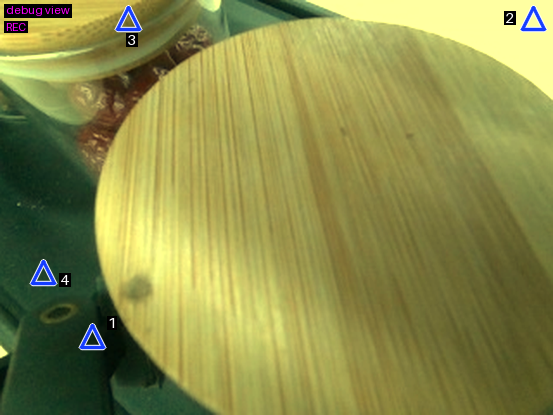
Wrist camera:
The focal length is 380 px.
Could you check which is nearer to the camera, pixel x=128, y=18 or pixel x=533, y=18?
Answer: pixel x=128, y=18
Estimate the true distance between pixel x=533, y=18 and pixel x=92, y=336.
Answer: 0.265 metres
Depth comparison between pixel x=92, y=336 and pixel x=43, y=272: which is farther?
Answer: pixel x=43, y=272
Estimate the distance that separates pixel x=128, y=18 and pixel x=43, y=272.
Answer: 0.108 metres
